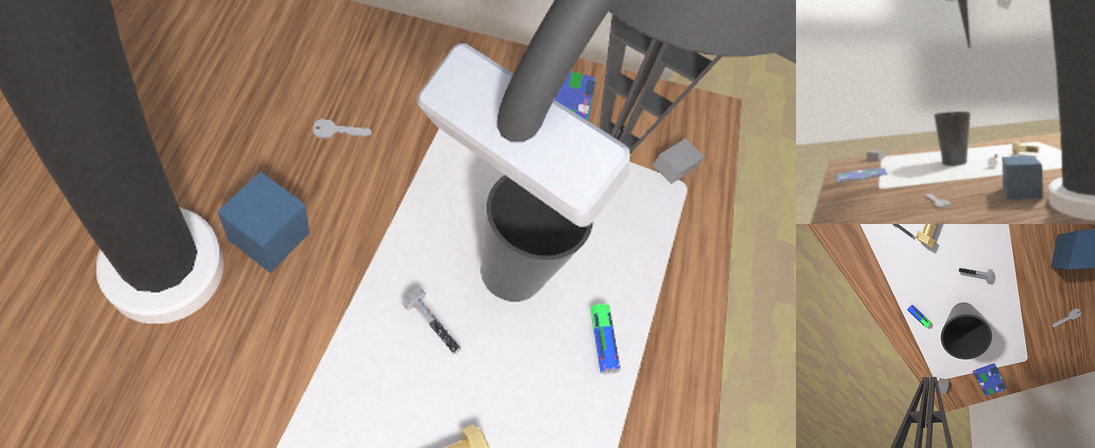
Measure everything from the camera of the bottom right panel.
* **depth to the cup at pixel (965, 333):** 29.3 cm
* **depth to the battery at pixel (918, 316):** 30.1 cm
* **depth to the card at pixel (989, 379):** 37.6 cm
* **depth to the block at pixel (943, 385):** 37.1 cm
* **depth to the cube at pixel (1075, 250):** 21.3 cm
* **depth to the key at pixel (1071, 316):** 29.6 cm
